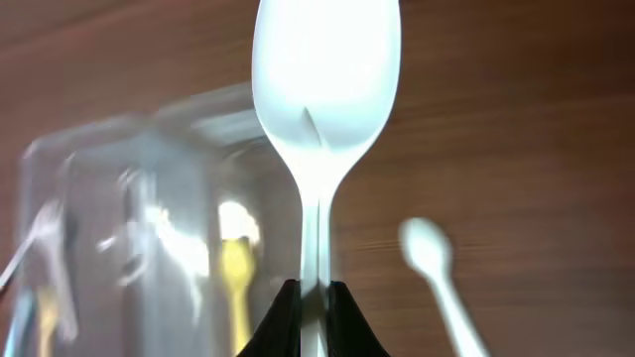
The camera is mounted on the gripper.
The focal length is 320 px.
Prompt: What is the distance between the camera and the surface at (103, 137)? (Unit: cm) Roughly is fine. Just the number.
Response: 40

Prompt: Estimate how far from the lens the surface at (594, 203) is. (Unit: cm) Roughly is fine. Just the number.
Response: 26

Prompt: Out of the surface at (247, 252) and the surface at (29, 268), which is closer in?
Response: surface at (247, 252)

